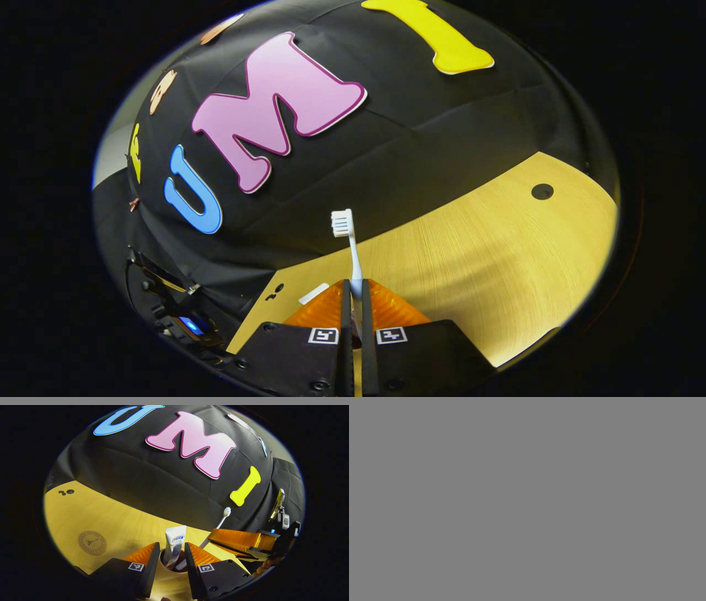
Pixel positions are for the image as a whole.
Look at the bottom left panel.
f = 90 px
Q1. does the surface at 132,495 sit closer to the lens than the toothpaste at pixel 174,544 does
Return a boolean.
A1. false

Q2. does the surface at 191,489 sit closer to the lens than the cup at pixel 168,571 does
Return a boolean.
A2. false

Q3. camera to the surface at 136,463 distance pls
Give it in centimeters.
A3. about 28.0cm

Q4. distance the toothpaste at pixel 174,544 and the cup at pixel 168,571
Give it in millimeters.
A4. about 58mm

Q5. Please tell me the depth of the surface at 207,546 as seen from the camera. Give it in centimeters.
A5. about 40.3cm

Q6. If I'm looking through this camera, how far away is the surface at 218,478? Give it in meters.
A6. about 0.348m

